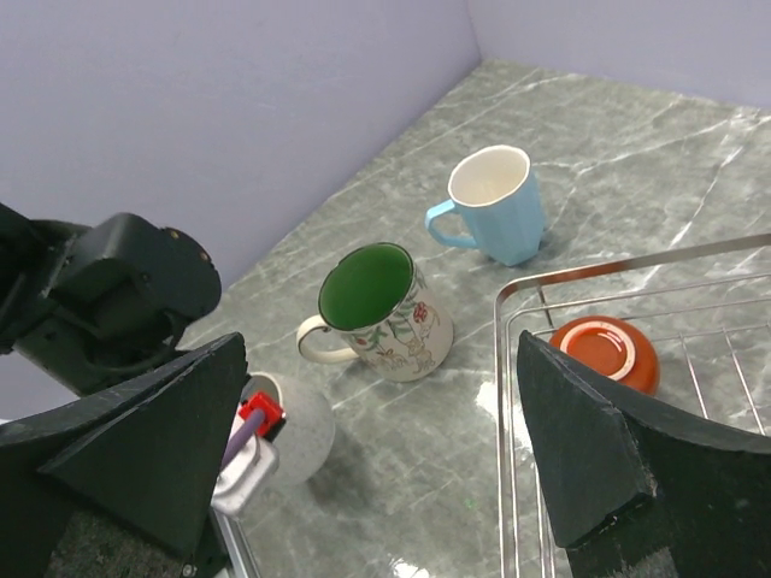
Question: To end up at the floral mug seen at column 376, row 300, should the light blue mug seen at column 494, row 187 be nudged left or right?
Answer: left

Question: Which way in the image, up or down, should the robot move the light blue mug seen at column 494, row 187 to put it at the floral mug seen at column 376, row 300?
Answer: down

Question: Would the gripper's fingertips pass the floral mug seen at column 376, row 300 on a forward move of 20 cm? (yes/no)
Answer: no

